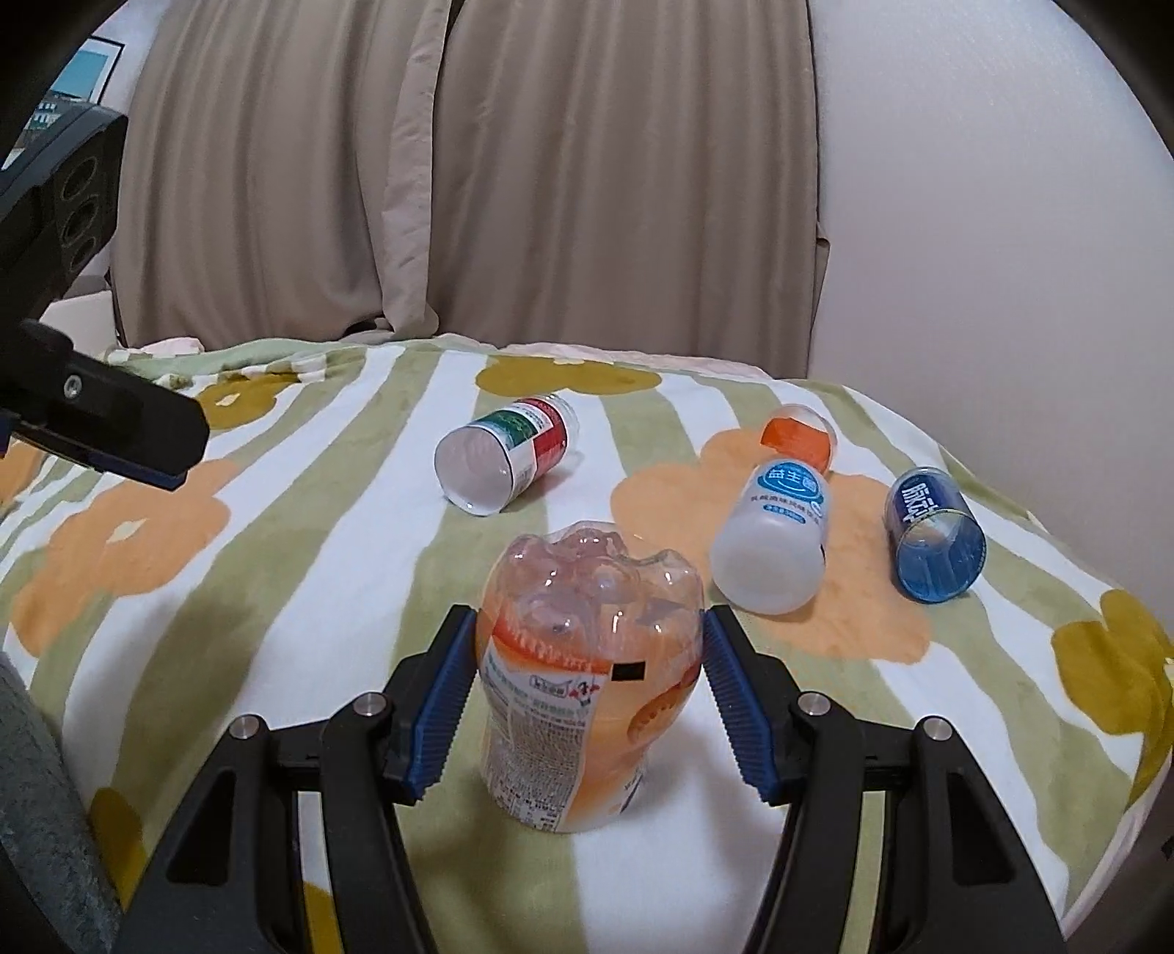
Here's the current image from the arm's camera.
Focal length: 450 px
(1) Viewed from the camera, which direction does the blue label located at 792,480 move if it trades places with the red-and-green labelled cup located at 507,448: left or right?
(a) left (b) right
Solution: a
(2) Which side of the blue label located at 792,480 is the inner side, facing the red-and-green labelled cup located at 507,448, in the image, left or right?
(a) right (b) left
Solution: b
